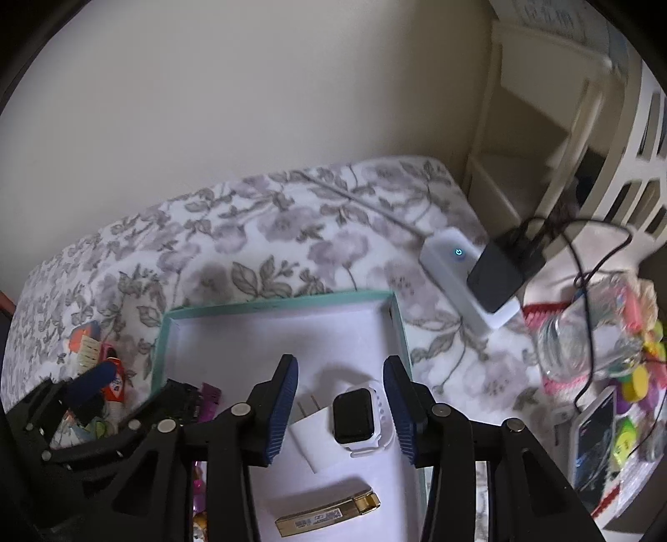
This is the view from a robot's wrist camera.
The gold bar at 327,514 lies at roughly 138 mm from the camera.
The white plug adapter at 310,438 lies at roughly 163 mm from the camera.
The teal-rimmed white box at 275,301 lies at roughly 222 mm from the camera.
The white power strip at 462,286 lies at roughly 220 mm from the camera.
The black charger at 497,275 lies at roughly 171 mm from the camera.
